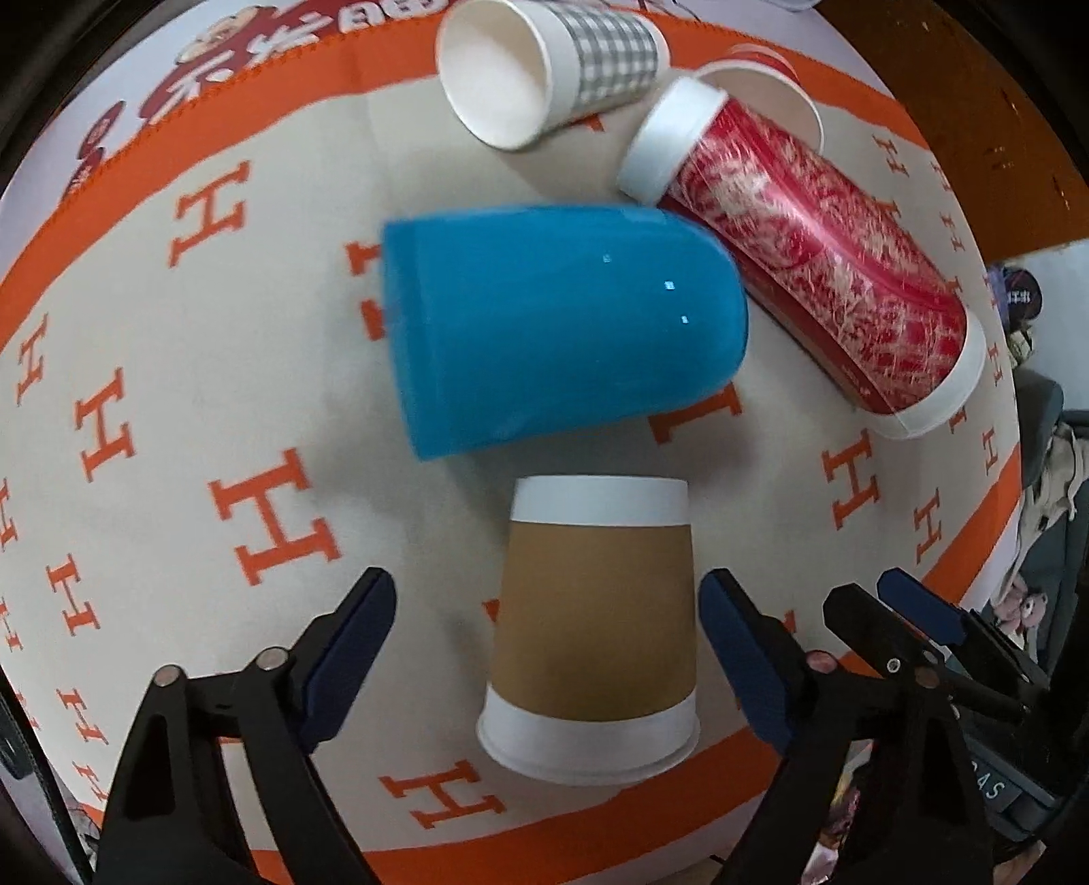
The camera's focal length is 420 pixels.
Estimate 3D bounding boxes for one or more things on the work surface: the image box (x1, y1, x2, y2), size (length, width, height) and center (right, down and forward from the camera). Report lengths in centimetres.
1. blue plastic cup: [383, 206, 748, 460], [10.9, 6.5, 6.7], [0.9, -3.7, 13.6] cm
2. brown paper cup: [478, 476, 699, 785], [8.7, 6.5, 7.8], [1.0, 5.4, 12.9] cm

